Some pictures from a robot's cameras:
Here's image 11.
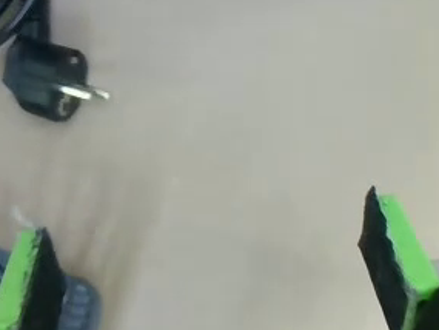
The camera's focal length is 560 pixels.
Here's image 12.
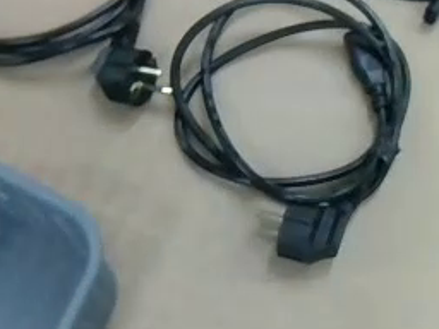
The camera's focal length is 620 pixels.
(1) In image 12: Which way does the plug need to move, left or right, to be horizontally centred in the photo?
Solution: left
